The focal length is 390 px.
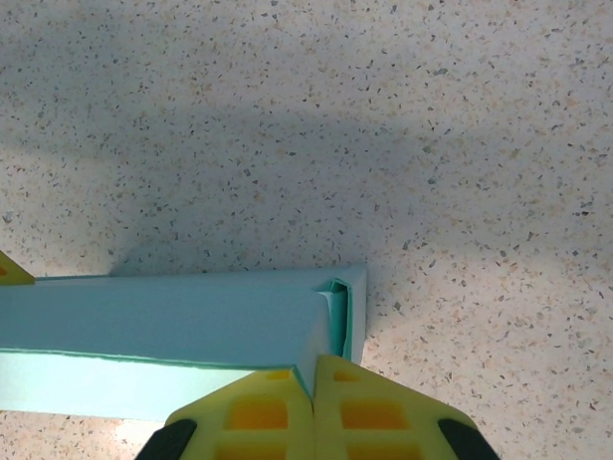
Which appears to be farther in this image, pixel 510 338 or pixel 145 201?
pixel 145 201

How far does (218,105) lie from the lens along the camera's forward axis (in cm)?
23.5

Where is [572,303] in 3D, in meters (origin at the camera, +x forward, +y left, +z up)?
(0.185, -0.129, -0.035)

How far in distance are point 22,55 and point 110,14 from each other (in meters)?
0.071

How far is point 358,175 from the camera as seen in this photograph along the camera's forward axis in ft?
0.699

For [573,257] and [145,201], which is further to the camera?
[145,201]

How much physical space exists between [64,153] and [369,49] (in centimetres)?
20.4

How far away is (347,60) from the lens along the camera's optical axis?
0.222 metres

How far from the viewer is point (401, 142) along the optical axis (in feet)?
0.691

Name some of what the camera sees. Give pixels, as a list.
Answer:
- box (169, 318)

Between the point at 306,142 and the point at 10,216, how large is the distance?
20.2cm

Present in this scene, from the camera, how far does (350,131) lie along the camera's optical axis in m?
0.217

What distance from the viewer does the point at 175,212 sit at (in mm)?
232

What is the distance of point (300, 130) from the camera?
0.223 meters

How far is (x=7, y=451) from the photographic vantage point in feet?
0.772

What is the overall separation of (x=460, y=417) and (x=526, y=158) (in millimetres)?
174

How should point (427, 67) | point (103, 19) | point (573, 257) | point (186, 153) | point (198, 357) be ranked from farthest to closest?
1. point (103, 19)
2. point (186, 153)
3. point (427, 67)
4. point (573, 257)
5. point (198, 357)

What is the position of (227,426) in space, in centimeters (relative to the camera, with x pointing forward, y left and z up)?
(6.3, 1.3, -3.2)
